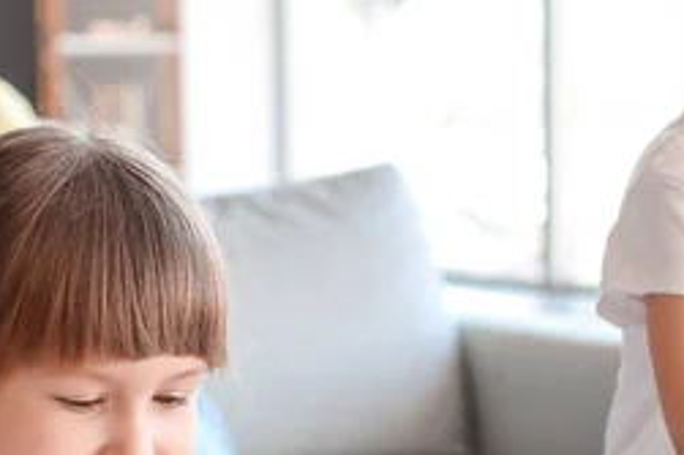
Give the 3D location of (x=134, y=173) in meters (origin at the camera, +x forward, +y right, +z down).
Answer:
(1.27, -0.13, -0.03)

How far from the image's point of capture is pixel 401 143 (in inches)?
223

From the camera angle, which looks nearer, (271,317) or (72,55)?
(271,317)

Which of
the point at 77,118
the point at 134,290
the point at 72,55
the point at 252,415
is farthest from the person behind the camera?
the point at 72,55

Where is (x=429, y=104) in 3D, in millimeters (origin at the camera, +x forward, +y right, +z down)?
(5505, 232, -325)

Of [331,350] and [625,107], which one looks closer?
[331,350]

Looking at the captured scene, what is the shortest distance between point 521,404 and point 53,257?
2.07 meters

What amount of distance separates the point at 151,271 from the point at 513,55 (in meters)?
3.95

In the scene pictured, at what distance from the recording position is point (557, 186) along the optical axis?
15.9ft

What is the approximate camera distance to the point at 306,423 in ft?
10.6

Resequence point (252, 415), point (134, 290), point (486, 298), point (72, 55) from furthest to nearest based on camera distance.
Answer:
point (72, 55) → point (486, 298) → point (252, 415) → point (134, 290)

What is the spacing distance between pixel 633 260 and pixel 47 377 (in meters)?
0.58

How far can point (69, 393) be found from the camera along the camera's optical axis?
1192mm

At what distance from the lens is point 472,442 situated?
3.34 meters

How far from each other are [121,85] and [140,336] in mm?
4781

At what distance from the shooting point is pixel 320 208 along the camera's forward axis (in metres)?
3.35

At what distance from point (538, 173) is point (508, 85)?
0.26 m

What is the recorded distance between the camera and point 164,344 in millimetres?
1211

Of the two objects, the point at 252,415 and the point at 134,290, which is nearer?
the point at 134,290

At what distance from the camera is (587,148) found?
4843 millimetres

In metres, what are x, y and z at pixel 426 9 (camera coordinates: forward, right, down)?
(5.50, 0.22, -0.58)

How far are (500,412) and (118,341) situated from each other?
6.96 feet

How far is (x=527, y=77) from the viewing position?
16.6 feet
